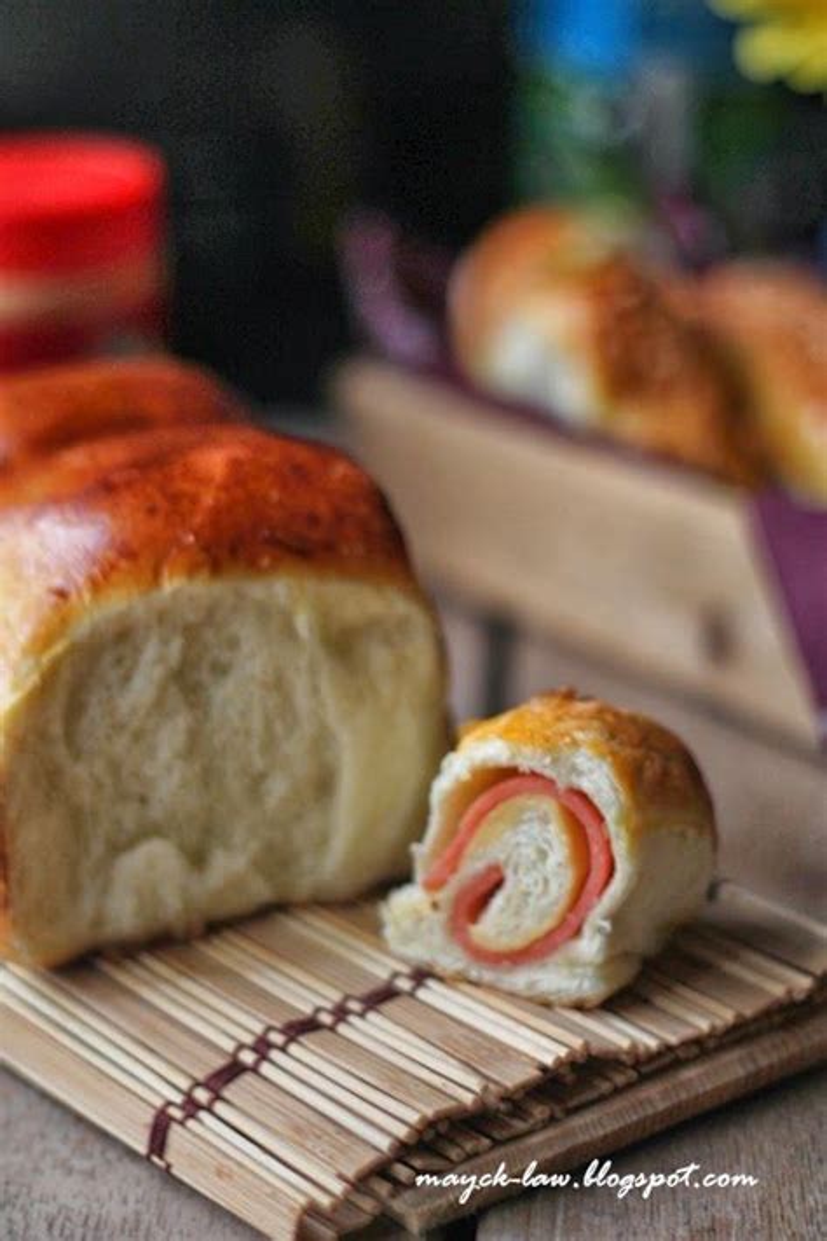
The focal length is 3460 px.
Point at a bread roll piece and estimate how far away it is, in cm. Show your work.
Pixel: (557, 852)
Opposite edges: (421, 964), (683, 747)
Size in the image = √((683 − 421)² + (964 − 747)²) = 340 px
Real size ≈ 6.1 cm
Distance from the camera = focal length × real size ÷ size in the image = 3460 × 6.1 ÷ 340 = 62.1 cm
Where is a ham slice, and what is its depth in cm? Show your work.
Pixel: (496, 875)
Opposite edges: (456, 939), (587, 796)
Size in the image = √((587 − 456)² + (939 − 796)²) = 194 px
Real size ≈ 3.5 cm
Distance from the camera = focal length × real size ÷ size in the image = 3460 × 3.5 ÷ 194 = 62.4 cm
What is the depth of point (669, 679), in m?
0.845
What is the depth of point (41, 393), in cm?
71.1
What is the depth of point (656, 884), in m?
0.616
